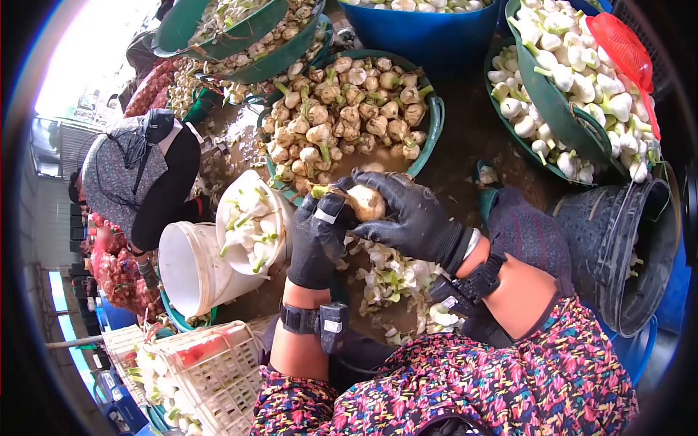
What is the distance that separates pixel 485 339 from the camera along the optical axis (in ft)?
0.942

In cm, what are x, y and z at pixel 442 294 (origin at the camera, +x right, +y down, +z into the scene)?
(10.1, 9.6, 25.2)

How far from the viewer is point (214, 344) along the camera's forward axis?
0.369 meters

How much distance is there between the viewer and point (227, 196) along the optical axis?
1.996ft

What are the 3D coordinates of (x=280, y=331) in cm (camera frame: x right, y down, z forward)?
(-11.2, 16.0, 26.7)

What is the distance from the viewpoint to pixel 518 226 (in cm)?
27.5

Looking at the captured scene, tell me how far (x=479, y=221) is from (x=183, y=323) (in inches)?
53.10

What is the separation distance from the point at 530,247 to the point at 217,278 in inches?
29.02

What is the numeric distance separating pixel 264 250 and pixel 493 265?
53.4cm

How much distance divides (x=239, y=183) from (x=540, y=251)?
0.736m

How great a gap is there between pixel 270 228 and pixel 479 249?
1.672ft

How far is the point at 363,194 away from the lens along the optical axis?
10.50 inches

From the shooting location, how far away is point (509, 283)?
200 mm

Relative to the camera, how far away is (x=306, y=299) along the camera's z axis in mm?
270

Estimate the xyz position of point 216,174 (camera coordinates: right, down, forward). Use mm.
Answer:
(-749, -218, 976)

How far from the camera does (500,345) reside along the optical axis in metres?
0.253

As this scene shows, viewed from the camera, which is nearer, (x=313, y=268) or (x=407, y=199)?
(x=407, y=199)

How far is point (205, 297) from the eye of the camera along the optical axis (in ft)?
1.632

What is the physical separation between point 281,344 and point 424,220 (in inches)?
9.61
